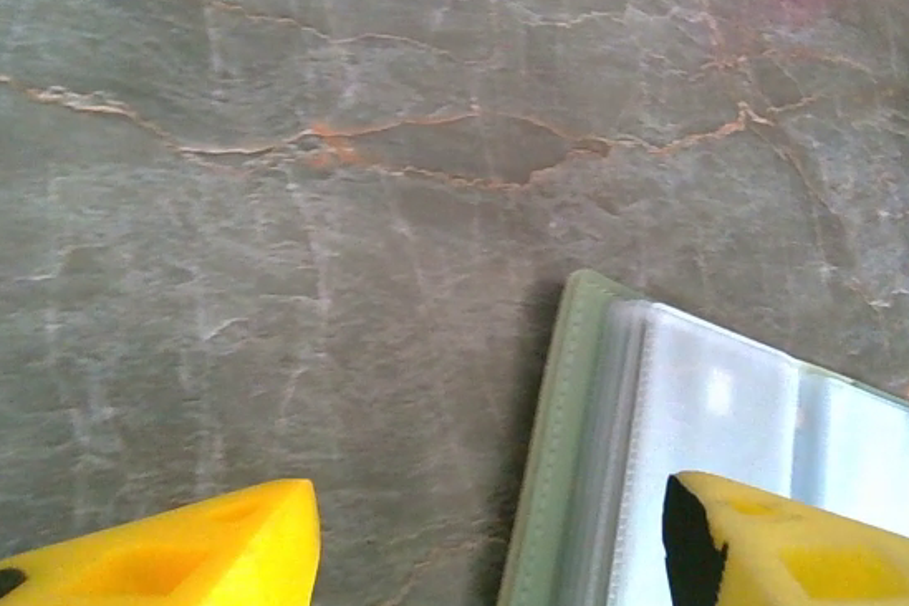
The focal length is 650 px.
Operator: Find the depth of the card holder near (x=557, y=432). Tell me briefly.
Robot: The card holder near (x=557, y=432) has a depth from the camera of 13.6 centimetres.
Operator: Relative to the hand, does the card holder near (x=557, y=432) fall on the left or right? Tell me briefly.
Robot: Compared with the jaws, the card holder near (x=557, y=432) is off to the right.
